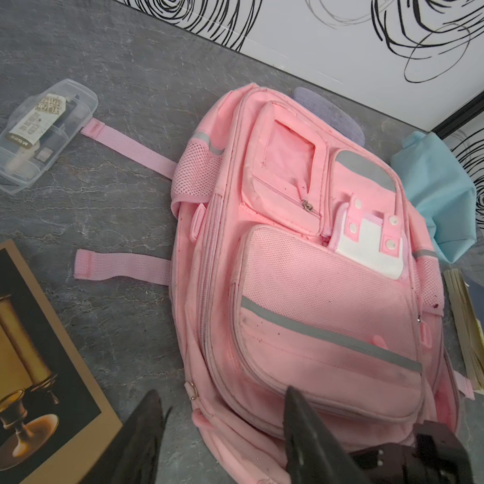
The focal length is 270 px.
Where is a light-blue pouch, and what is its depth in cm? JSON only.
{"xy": [438, 185], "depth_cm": 45.7}
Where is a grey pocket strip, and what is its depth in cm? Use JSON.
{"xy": [366, 348], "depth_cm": 26.8}
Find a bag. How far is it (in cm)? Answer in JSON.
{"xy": [306, 286], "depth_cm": 27.3}
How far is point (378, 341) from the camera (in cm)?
28.4
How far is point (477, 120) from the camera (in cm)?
70.0
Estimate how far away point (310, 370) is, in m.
0.234
